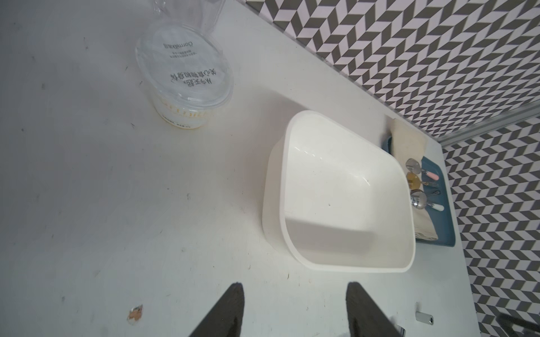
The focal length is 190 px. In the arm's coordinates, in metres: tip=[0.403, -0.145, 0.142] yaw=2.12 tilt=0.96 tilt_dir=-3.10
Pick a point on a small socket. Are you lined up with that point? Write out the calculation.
Small socket: pixel (422, 317)
Where the gripper would land if lowered straight down: (211, 264)
Offset right in the picture ≈ 0.408 m
Offset up in the picture ≈ -0.109 m
Picture right, in the arm's axes = (cos(yaw), sin(yaw)) = (cos(2.12), sin(2.12)) = (-0.522, 0.853)
Picture up, in the arm's axes = (-sin(yaw), cos(yaw)) = (-0.853, -0.522)
Move = offset right × picture right + offset up × picture up = 0.408 × (-0.522, 0.853) + (-0.109) × (-0.853, -0.522) = (-0.120, 0.405) m
New position = tip + move = (0.403, -0.145) + (-0.120, 0.405) = (0.283, 0.260) m
Distance to move = √((-0.120)² + 0.405²) = 0.422 m
Lined up (within 0.02 m)? 0.422 ≥ 0.02, so no
